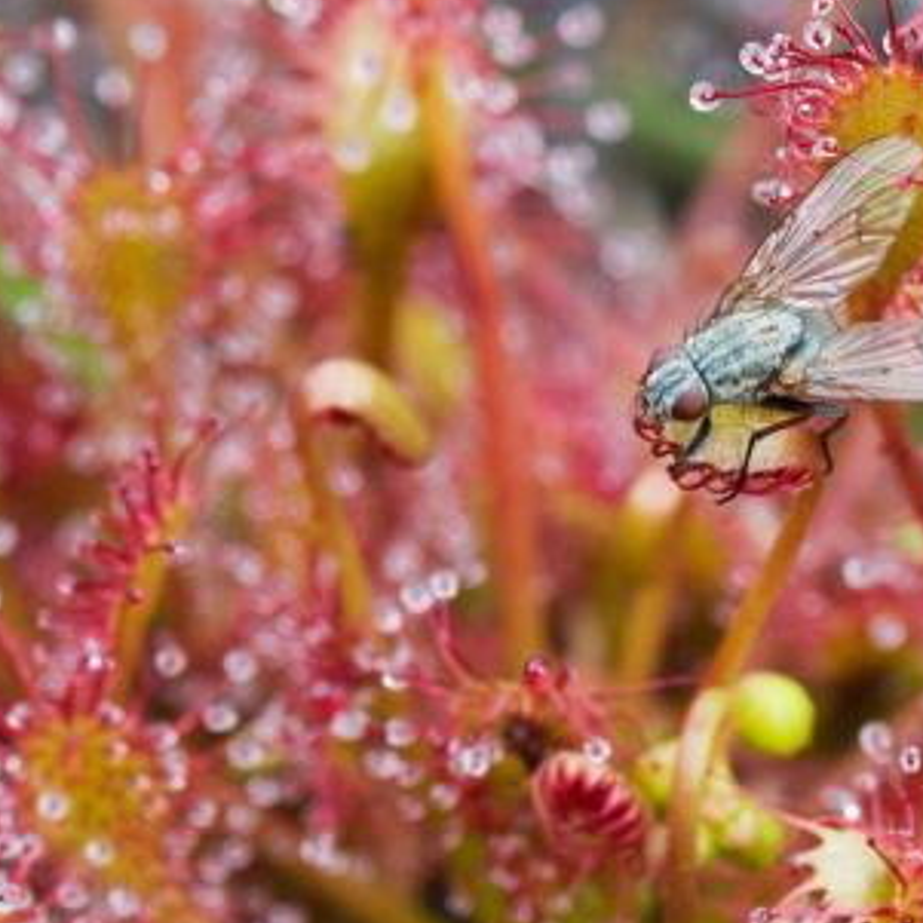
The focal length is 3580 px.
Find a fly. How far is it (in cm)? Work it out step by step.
Pixel: (808, 341)
Edges: (673, 476), (921, 167)
Size in pixels = √((921 - 673)² + (476 - 167)²) = 396 px
True size ≈ 1.0 cm
Depth = focal length × true size / size in pixels = 3580 × 1.0 / 396 = 9.0 cm
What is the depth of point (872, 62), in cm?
9.1
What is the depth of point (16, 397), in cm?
11.4
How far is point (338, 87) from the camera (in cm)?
10.8
